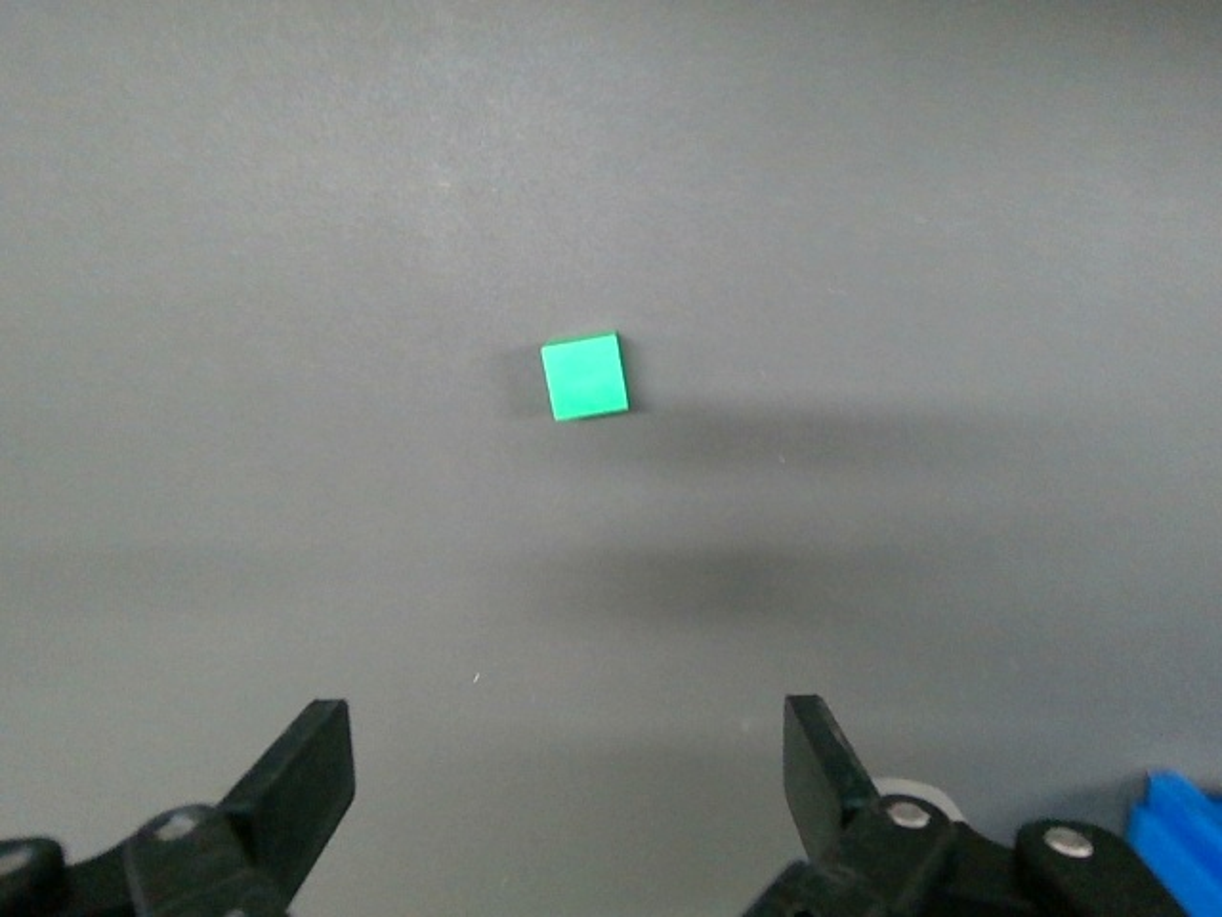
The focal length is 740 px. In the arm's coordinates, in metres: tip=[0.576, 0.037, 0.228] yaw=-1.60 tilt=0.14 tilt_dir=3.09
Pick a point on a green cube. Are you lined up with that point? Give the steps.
Green cube: pixel (583, 367)
Where the gripper would land: (598, 487)
Offset right in the image ≈ -0.005 m
Offset up in the image ≈ 0.066 m
Image right, in the arm's axes = (cos(yaw), sin(yaw)) = (cos(-1.60), sin(-1.60)) = (-0.029, -1.000)
Image up, in the arm's axes = (-sin(yaw), cos(yaw)) = (1.000, -0.029)
Move = offset right · image right + offset up · image up = -0.005 · (-0.029, -1.000) + 0.066 · (1.000, -0.029) = (0.066, 0.003) m
Goal = tip + move = (0.576, 0.037) + (0.066, 0.003) = (0.642, 0.040) m
Length of the move = √(0.066² + 0.003²) = 0.066 m
Lined up (within 0.02 m)? 0.066 ≥ 0.02, so no
